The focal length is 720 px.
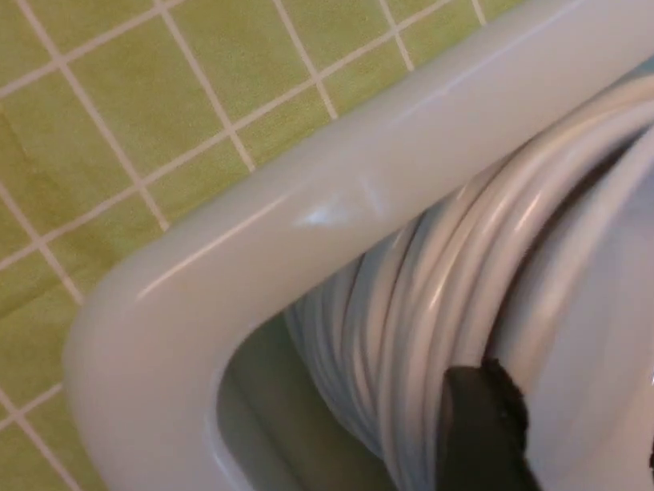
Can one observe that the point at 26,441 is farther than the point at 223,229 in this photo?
Yes

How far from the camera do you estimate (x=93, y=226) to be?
246 mm

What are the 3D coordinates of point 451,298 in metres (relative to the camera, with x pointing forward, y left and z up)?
(0.142, -0.024, -0.010)

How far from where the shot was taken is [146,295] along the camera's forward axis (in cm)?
12.5

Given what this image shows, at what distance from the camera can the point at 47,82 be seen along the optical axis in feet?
0.770

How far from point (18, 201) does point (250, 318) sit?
13.5cm

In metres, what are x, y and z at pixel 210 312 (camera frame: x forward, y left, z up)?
(0.130, 0.021, -0.012)

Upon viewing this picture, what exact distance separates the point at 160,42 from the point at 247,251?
0.144 metres

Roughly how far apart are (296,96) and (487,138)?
140 mm

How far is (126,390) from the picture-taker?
126 mm

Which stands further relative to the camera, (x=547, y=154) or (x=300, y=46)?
(x=300, y=46)

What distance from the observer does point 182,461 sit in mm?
132

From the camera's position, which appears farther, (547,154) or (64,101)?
(64,101)

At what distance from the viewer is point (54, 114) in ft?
0.778

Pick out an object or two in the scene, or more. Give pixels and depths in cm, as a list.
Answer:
- white box [250, 226]: 13.1 cm

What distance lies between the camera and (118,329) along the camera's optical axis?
0.124 meters

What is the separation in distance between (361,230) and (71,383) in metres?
0.059

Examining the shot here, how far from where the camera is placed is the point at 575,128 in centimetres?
15.2
